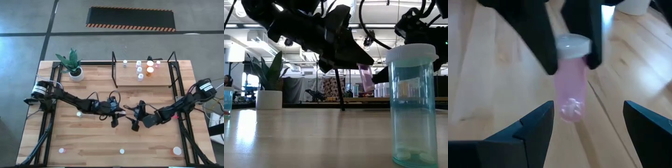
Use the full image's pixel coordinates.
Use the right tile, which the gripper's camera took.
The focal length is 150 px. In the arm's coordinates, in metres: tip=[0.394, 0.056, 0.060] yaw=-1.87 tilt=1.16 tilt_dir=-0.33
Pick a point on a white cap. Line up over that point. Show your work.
White cap: at (573, 46)
Where the gripper would land: (584, 150)
Gap right in the picture ≈ -0.018 m
Gap up in the picture ≈ 0.007 m
Picture right, in the arm's axes = (cos(yaw), sin(yaw)) = (cos(-1.87), sin(-1.87)) = (-0.295, -0.956)
Picture up, in the arm's axes = (-sin(yaw), cos(yaw)) = (0.956, -0.295)
Move = gap right × picture right + gap up × picture up = -0.018 × (-0.295, -0.956) + 0.007 × (0.956, -0.295) = (0.012, 0.015) m
Target = tip + move = (0.394, 0.056) + (0.012, 0.015) = (0.406, 0.071) m
Length of the move = √(0.012² + 0.015²) = 0.019 m
Lined up to begin with (within 0.02 m)? 0.019 < 0.02, so yes
